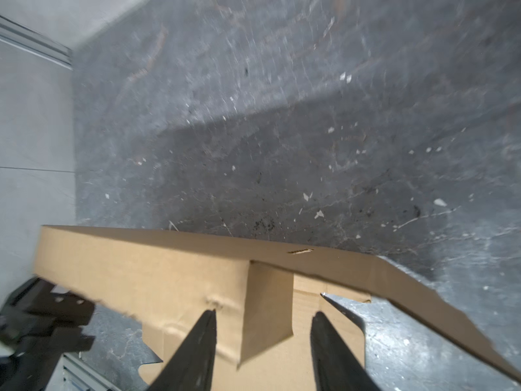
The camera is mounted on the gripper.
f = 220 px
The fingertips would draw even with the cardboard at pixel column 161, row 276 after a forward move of 0.039 meters.
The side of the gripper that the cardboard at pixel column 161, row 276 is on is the left.
